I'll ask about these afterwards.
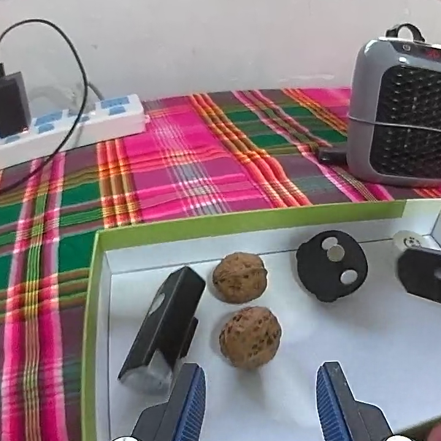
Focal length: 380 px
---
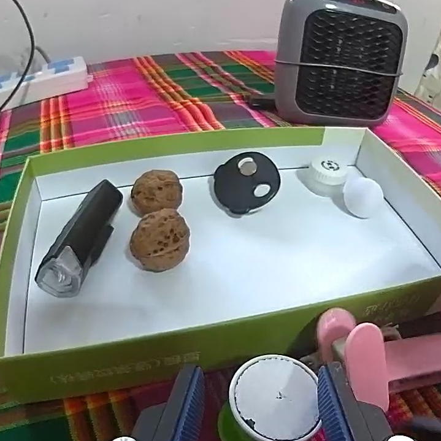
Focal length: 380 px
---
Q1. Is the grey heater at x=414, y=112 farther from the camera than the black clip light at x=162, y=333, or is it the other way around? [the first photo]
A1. The grey heater

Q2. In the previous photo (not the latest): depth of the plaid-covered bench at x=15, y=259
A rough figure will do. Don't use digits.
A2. Nine inches

